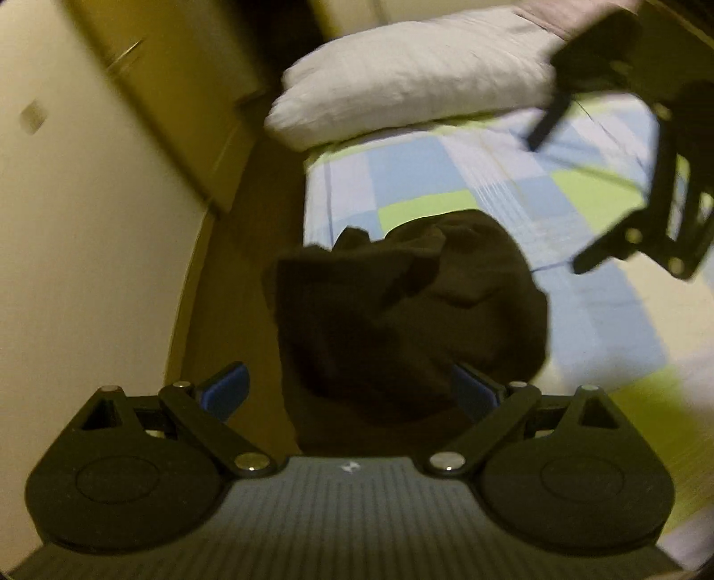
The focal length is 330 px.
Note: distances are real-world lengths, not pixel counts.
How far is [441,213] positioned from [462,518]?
1.371 ft

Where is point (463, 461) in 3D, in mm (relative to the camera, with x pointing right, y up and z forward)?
(22, -35, 60)

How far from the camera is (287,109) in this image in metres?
0.549

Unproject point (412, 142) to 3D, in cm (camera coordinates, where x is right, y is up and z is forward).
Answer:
(9.8, 26.2, 54.0)

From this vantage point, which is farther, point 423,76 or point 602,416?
point 423,76

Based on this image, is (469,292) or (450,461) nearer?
(450,461)

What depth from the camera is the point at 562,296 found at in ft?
1.036

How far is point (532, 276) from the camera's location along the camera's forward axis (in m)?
0.337

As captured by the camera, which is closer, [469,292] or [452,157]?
[469,292]

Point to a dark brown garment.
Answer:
(402, 312)

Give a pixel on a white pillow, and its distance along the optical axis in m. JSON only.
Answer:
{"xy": [411, 76], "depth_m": 0.509}

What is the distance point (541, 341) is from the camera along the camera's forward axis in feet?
0.942

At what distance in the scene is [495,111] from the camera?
1.807ft

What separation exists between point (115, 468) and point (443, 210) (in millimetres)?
447

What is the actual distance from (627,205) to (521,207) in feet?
0.600

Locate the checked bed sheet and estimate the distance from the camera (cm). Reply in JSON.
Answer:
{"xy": [469, 179], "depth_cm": 46.0}

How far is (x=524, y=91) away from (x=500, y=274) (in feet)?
1.505

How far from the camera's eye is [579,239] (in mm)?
360

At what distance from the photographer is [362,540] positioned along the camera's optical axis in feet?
0.137

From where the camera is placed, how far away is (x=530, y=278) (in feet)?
1.086

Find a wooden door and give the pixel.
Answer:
[188, 80]
